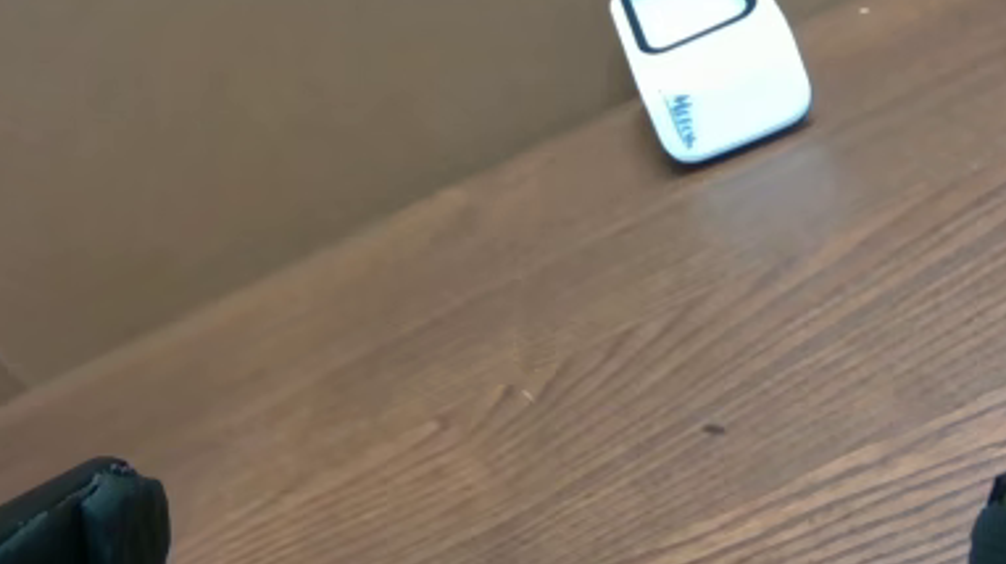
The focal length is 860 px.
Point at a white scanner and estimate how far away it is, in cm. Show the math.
Pixel: (699, 19)
Opposite edges: (635, 81), (786, 20)
Span in the image = sqrt((786 - 635)^2 + (81 - 20)^2) = 163 px
Physical span ≈ 8.8 cm
Depth = focal length * physical span / span in the image = 860 * 8.8 / 163 = 46.4 cm
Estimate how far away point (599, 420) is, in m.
0.361
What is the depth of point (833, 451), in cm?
29.7
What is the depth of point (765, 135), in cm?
49.2
